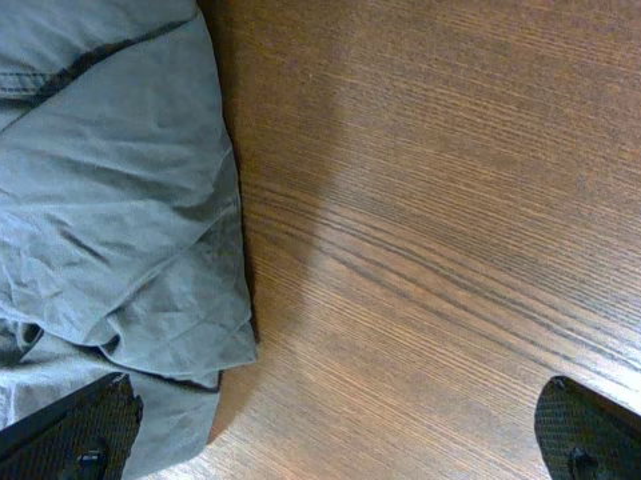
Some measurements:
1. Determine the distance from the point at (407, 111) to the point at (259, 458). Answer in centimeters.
26.6
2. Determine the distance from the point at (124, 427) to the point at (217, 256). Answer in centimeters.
16.3
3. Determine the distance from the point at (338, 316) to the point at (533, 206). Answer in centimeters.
12.6
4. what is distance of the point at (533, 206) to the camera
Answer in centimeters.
20.2
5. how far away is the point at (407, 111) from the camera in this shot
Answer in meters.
0.218
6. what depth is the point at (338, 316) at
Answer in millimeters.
264
